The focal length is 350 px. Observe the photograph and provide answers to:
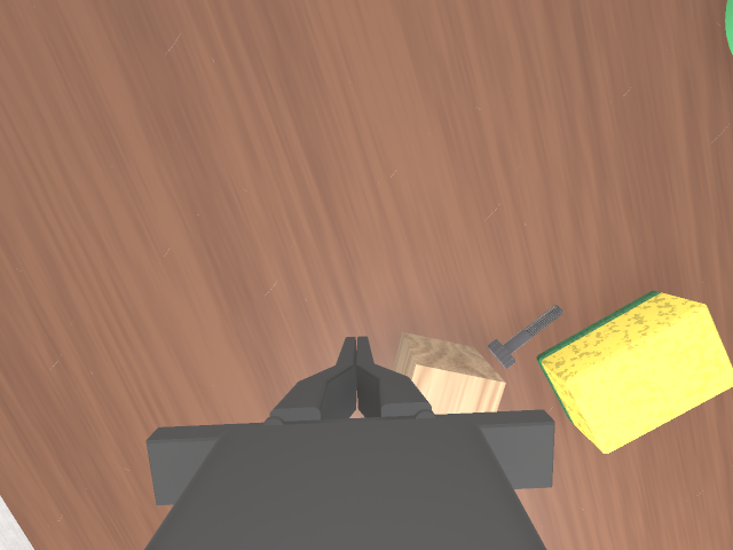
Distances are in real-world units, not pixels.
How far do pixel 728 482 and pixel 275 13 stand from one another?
1.516 ft

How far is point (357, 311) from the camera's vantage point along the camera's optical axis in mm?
236

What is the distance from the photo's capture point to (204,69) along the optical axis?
0.20 metres

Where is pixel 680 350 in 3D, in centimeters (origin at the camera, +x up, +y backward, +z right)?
(-4.5, -20.9, 18.7)

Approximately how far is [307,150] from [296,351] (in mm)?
131

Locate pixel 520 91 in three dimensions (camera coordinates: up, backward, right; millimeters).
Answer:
(112, -215, 94)

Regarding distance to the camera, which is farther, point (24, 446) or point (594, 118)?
point (24, 446)

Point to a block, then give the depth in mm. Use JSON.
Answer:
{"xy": [449, 375], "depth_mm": 191}

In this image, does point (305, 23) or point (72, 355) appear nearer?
point (305, 23)

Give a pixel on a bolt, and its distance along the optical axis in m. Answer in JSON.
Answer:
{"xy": [522, 337], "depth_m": 0.230}

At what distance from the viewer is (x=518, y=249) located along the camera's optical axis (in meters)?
0.23

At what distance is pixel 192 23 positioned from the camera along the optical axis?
201 millimetres

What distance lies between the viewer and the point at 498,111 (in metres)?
0.22

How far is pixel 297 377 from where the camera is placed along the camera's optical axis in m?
0.24

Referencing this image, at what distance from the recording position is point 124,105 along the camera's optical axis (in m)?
0.21

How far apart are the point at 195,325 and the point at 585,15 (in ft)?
1.01

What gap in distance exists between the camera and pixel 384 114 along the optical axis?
0.702 feet

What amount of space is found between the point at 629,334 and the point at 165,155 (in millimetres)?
304

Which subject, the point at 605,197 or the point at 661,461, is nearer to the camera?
the point at 605,197

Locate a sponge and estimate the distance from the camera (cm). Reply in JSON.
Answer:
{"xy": [638, 368], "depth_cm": 21.0}
